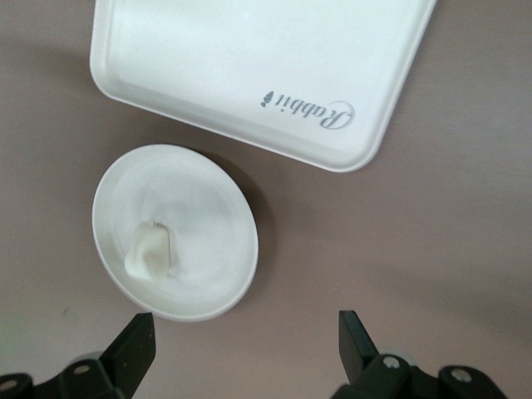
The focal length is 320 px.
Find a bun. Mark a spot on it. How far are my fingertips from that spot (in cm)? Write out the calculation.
Where the fingertips would meet: pixel (246, 317), depth: about 16.4 cm
Bun: pixel (150, 253), depth: about 35.0 cm
Ahead = object depth - fingertip depth = 35.0 - 16.4 = 18.6 cm
Right of the fingertips: about -11.7 cm
Down from the fingertips: about -0.3 cm
Distance = sqrt(ahead^2 + right^2 + down^2) = sqrt(18.6^2 + (-11.7)^2 + (-0.3)^2) = 22.0 cm
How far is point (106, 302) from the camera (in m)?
0.427
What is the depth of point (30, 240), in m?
0.435
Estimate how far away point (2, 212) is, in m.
0.436
